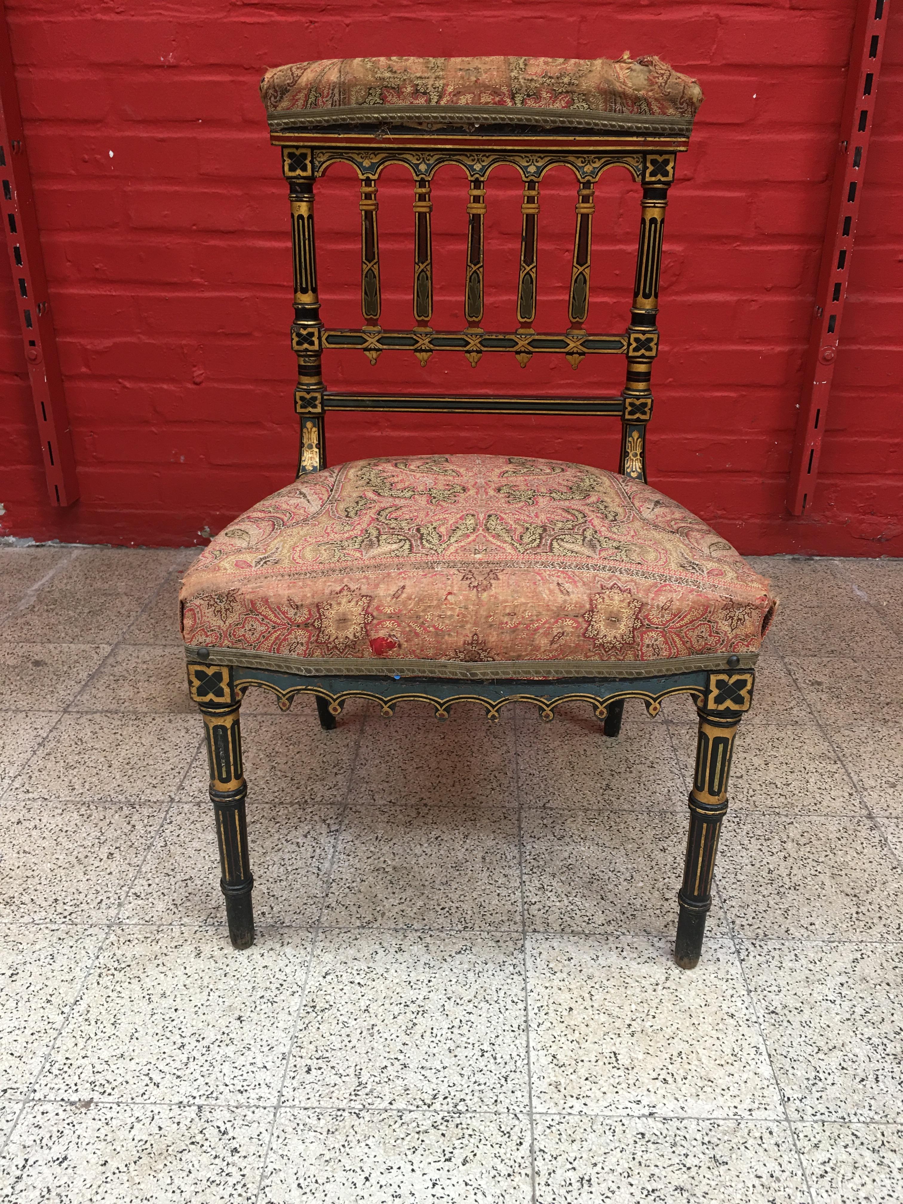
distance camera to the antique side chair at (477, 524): 53.3 in
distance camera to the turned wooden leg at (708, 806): 52.8 in
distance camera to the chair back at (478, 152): 59.1 in
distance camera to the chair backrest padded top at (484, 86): 57.5 in
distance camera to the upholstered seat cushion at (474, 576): 50.5 in
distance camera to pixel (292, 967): 54.9 in
